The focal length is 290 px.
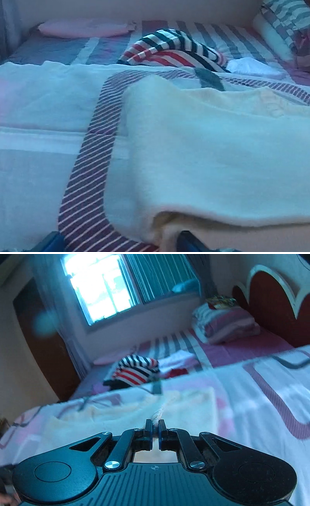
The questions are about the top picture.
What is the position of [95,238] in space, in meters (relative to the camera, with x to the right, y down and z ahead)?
(-0.034, 0.064, 0.155)

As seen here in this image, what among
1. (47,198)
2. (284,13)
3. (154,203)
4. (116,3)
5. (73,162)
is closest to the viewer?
(154,203)

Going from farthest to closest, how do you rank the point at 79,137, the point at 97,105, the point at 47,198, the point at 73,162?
the point at 97,105 → the point at 79,137 → the point at 73,162 → the point at 47,198

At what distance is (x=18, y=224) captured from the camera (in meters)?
0.156

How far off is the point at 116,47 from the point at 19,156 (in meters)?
1.149

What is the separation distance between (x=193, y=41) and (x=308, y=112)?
0.561 meters

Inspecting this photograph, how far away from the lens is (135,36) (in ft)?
4.713

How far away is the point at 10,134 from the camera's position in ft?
0.768

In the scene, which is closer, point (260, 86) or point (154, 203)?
point (154, 203)

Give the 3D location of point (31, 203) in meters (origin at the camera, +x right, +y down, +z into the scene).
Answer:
(-0.080, 0.049, 0.172)

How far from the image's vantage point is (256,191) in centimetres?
18.5

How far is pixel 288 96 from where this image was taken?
0.319m

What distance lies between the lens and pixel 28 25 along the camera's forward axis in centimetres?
172.5

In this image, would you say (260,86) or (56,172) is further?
(260,86)

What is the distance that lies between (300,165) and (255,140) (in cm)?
4.4

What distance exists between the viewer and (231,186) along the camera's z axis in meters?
0.186

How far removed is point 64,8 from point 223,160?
178.4cm

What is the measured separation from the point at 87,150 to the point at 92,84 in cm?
11.9

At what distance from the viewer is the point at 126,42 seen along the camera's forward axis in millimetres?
1341

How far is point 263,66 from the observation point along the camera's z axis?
3.428ft

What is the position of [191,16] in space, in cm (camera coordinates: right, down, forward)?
(23.9, -69.5, 175.0)

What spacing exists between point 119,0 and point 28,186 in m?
1.724
